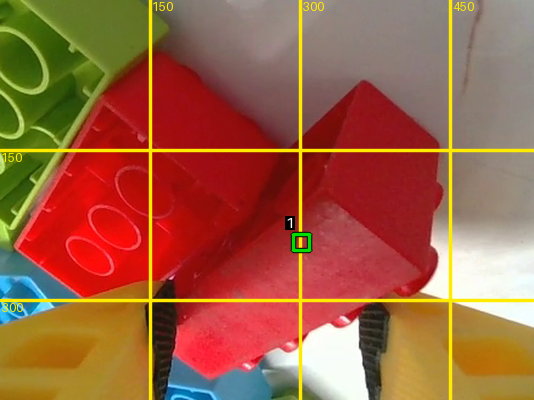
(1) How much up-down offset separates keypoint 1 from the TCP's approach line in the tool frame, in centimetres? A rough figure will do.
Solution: up 3
